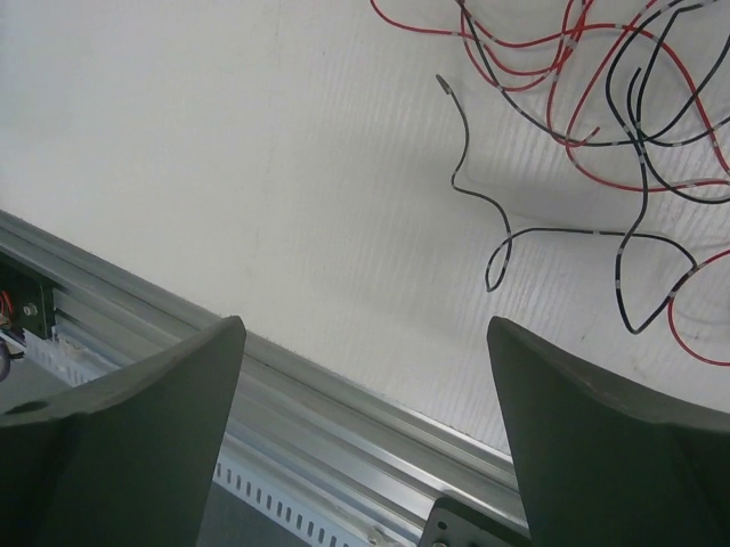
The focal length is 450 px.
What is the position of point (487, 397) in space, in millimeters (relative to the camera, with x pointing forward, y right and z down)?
(273, 72, 77)

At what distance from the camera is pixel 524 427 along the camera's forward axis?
119 mm

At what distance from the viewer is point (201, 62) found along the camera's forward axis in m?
0.294

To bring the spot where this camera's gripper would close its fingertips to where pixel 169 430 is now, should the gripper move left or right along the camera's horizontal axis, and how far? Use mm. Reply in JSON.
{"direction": "left", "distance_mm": 42}

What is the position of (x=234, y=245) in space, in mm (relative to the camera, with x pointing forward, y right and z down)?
(320, -96, -18)

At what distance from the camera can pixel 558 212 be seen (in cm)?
22.9

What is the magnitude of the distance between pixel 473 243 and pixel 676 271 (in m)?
0.096

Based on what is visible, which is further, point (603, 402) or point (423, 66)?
point (423, 66)

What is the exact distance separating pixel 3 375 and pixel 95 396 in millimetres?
603

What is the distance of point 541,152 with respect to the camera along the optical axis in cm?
22.6

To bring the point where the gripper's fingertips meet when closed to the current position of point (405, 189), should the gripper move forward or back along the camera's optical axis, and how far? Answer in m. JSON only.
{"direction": "forward", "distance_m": 0.109}

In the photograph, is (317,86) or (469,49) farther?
(317,86)

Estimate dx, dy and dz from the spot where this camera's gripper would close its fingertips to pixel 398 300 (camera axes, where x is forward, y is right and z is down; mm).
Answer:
(129, 19, 0)

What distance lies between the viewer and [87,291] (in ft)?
1.364

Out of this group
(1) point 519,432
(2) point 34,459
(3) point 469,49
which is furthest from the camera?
(3) point 469,49

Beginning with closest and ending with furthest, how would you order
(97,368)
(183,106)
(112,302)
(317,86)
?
(317,86), (183,106), (112,302), (97,368)

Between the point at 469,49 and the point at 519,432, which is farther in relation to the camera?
the point at 469,49

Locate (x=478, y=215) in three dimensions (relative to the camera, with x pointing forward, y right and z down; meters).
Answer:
(0.246, 0.059, -0.030)

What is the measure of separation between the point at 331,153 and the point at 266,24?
0.283ft

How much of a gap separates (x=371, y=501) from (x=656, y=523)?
294 mm

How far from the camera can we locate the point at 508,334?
13.3cm

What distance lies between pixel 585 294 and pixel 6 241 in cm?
53.0

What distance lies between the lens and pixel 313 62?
26.3 cm

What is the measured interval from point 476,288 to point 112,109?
0.299 meters

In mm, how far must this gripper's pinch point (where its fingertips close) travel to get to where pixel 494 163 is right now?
133

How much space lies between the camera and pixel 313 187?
282 millimetres

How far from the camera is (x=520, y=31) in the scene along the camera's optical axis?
21.4 centimetres
